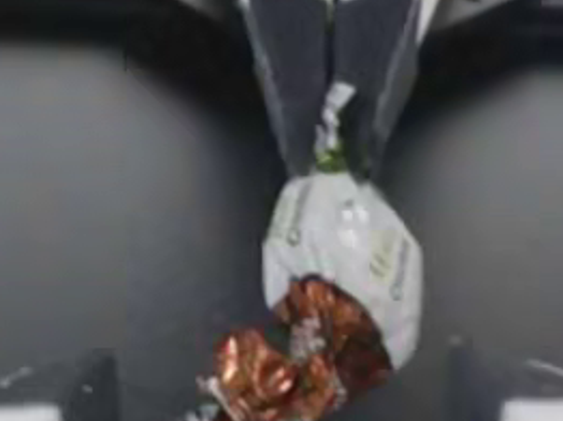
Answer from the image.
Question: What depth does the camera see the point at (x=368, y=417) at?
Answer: Approx. 16.7in.

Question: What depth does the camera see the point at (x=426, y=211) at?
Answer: Approx. 20.2in.

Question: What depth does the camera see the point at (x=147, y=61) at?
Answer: Approx. 23.5in.

